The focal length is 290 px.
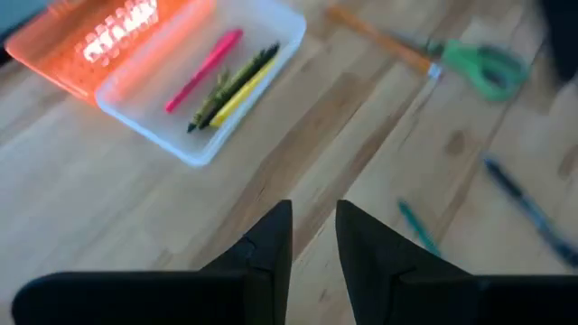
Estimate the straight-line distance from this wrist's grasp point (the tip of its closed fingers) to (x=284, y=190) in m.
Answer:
0.188

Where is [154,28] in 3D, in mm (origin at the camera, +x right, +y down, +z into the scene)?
(-172, -173, 367)

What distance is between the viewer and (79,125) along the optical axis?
0.314m

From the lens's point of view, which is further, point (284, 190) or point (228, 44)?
point (228, 44)

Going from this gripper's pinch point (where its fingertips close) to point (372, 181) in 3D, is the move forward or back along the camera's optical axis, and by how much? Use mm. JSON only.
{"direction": "forward", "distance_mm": 195}

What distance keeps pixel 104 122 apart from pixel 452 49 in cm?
43.0

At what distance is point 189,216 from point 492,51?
421 mm

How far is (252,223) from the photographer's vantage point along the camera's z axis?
11.16 inches

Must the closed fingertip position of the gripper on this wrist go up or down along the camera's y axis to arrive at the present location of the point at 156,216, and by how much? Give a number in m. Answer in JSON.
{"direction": "down", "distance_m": 0.030}

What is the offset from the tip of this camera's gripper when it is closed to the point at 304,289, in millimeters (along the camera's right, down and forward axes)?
(2, 93, 154)

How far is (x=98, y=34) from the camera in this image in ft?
1.176

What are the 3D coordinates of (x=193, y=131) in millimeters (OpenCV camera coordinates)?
(-105, -37, 315)

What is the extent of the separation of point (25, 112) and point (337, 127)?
0.343 m

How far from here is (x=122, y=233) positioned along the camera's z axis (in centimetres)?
27.4

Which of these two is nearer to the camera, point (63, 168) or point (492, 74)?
point (63, 168)

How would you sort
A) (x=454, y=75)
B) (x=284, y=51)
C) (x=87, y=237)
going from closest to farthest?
1. (x=87, y=237)
2. (x=284, y=51)
3. (x=454, y=75)

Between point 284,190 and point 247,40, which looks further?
point 247,40

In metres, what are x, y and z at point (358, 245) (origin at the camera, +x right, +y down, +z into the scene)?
(0.019, 0.022, 0.081)

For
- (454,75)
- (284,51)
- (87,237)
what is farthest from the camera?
(454,75)

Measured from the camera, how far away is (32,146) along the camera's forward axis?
11.92 inches

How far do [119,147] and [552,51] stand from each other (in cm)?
37.4

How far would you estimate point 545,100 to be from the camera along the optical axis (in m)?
0.353

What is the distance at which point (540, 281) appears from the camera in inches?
1.38

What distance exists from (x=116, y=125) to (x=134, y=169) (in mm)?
57

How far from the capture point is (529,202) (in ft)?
0.981

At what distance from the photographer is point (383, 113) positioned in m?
0.337

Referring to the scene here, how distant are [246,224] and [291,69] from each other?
192 millimetres
